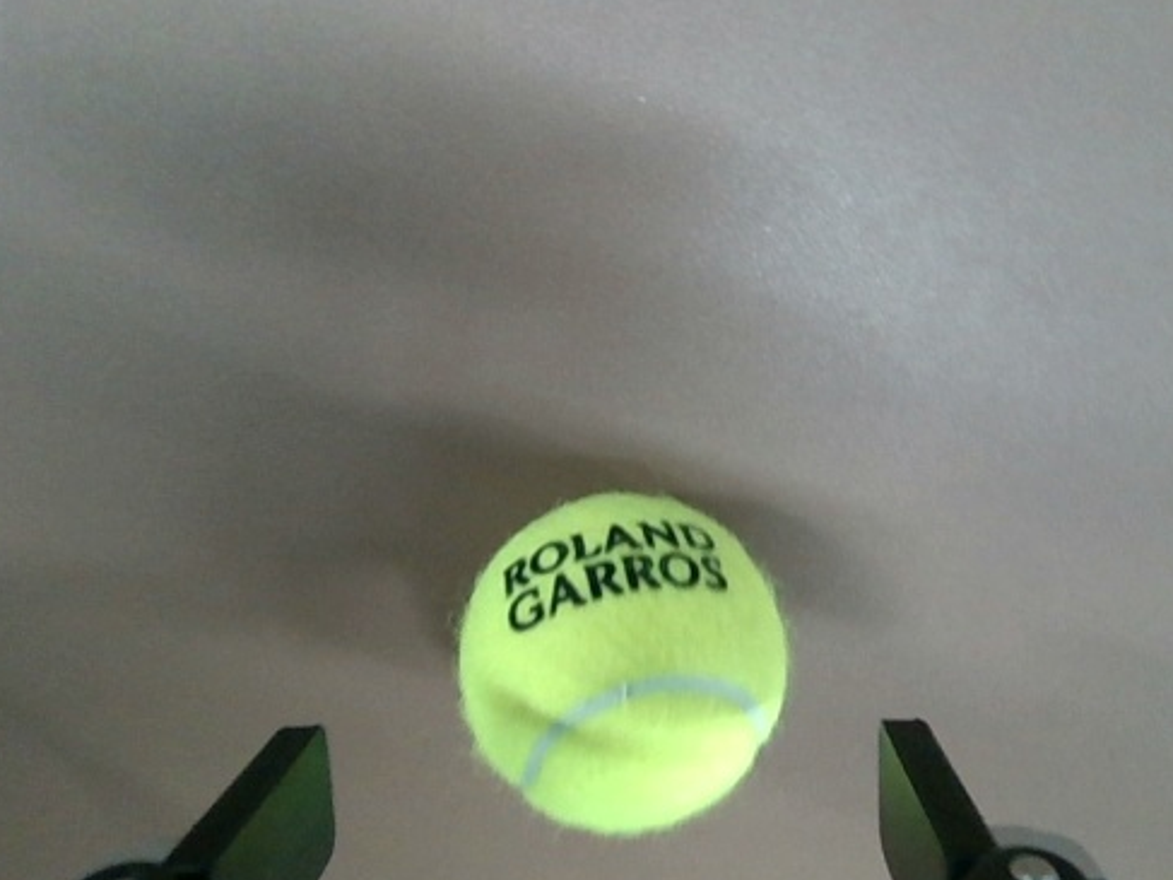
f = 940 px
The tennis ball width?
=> 6.5 centimetres.
